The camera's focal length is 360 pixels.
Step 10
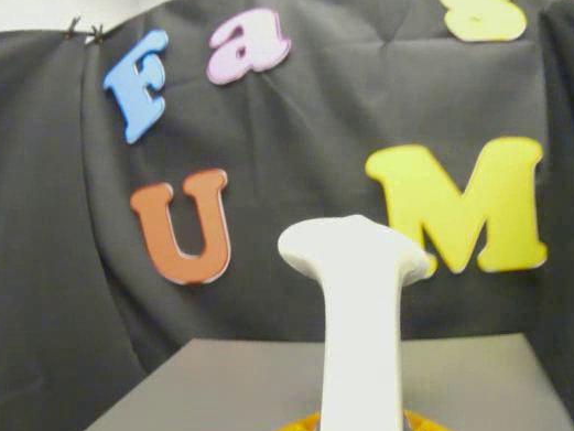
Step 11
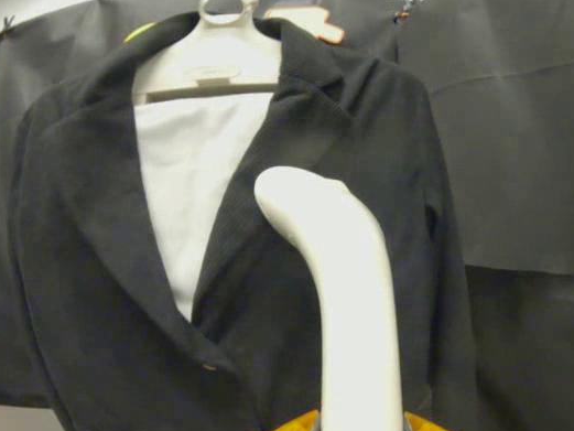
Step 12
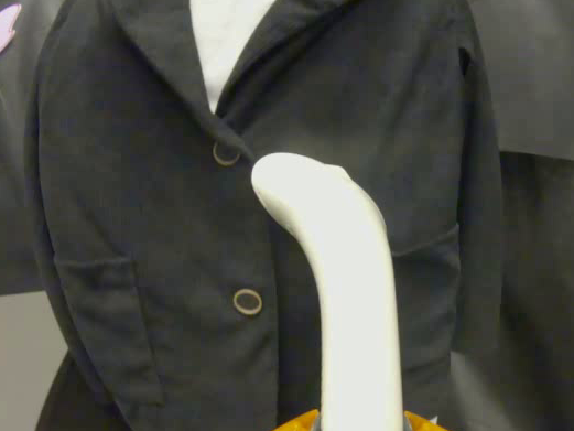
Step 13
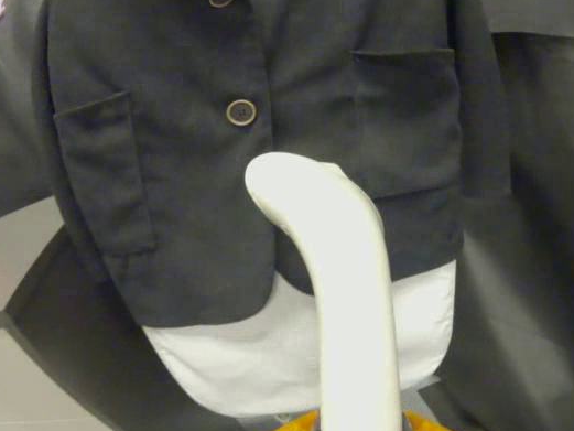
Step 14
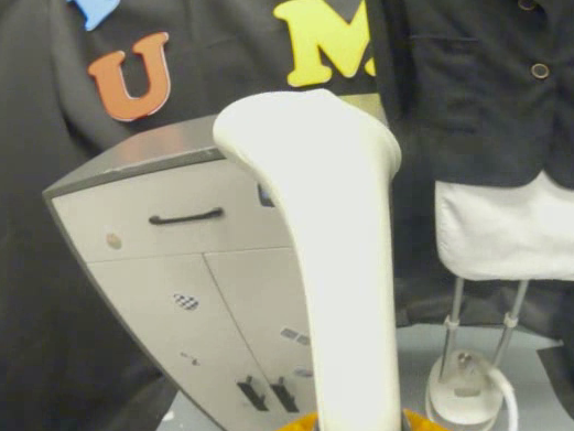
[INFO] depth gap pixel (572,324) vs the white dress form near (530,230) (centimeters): 47.7
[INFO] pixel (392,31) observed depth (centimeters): 42.1
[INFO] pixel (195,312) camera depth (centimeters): 56.1
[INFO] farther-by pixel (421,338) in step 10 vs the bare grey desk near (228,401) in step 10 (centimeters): 34.3
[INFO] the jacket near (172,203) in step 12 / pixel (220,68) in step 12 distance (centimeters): 11.8
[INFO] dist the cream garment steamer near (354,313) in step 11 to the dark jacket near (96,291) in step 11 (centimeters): 20.5
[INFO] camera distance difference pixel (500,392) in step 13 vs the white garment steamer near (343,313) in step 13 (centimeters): 61.4
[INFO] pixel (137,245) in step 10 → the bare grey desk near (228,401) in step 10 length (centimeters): 66.7
